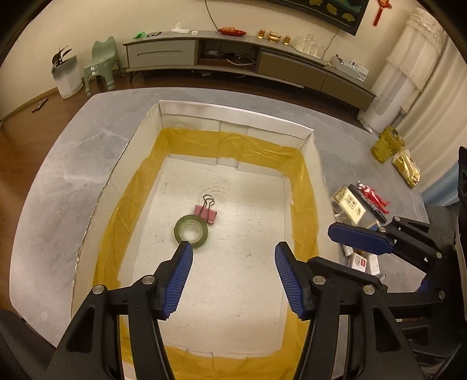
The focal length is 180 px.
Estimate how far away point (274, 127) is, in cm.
22.6
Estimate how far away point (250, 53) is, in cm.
124.2
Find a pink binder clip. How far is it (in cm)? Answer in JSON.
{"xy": [206, 212], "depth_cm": 25.9}
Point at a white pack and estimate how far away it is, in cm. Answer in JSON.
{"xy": [350, 203], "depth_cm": 29.4}
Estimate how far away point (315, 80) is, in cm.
114.1
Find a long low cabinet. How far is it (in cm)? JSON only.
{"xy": [233, 53], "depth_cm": 117.9}
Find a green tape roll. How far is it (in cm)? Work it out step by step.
Position in the image: (191, 231)
Endpoints: (174, 225), (207, 235)
Size in the image = sqrt((207 - 174)^2 + (235 - 225)^2) = 34 px
True size: about 4.8 cm
Distance from the camera = focal length * true size / size in the image = 180 * 4.8 / 34 = 25.4 cm
